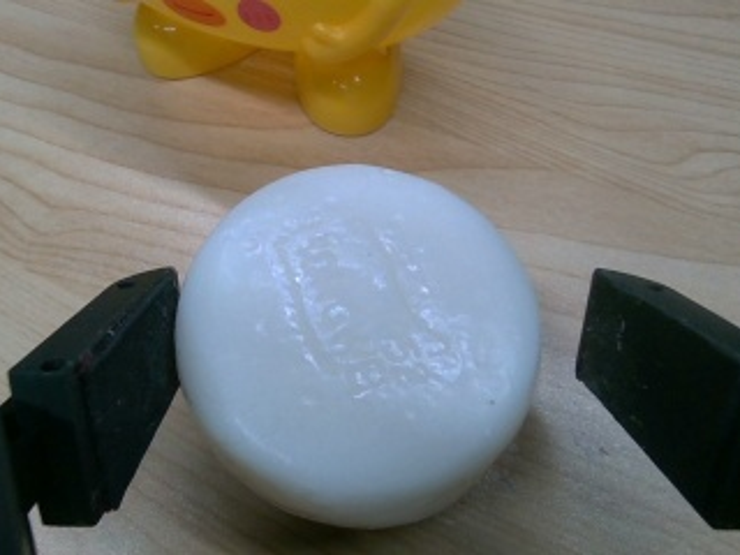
Query: Could a parallel gripper set to 3.8 inches close around the white soap seen at (359, 348)? (yes/no)
Result: Yes.
Query: Give the depth of the white soap seen at (359, 348) relative to the camera. [inches]
Result: 3.2
